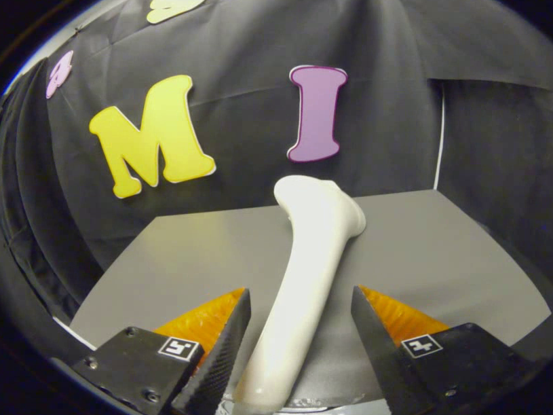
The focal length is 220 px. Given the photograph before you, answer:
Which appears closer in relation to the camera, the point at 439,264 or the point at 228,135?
the point at 439,264

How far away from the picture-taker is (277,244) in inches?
10.12

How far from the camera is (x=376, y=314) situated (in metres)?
0.099

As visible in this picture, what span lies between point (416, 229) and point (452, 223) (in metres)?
0.057

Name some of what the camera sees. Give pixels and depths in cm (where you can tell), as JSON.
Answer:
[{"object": "grey table", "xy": [440, 250], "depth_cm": 17.8}, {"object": "white steamer", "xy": [306, 276]}]

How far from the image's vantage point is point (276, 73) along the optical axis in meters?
0.443

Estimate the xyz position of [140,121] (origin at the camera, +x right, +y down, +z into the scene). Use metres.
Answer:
(-0.374, -0.258, 0.456)

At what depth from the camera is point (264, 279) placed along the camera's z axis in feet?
0.675

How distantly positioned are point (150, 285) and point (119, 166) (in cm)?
48.6

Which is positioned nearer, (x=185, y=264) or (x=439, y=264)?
(x=439, y=264)

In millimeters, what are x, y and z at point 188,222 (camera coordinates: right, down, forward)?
(-152, 29, 357)

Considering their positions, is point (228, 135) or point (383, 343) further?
point (228, 135)

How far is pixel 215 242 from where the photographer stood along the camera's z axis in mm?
286

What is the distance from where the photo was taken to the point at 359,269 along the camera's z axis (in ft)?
0.617

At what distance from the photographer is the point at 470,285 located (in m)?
0.123

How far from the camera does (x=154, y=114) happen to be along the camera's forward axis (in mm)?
456

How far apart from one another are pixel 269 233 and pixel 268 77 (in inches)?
17.25

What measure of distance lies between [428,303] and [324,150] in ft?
1.760
